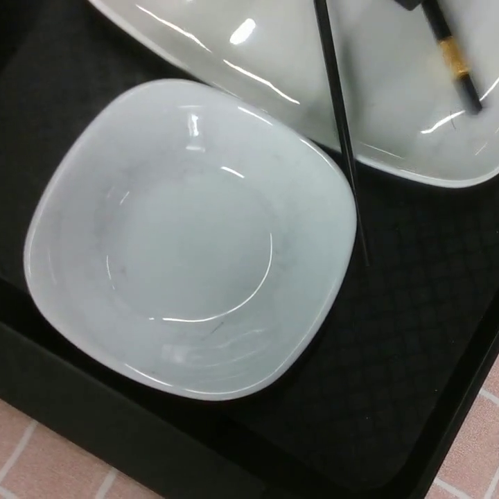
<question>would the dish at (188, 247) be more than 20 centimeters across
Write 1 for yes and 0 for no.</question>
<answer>0</answer>
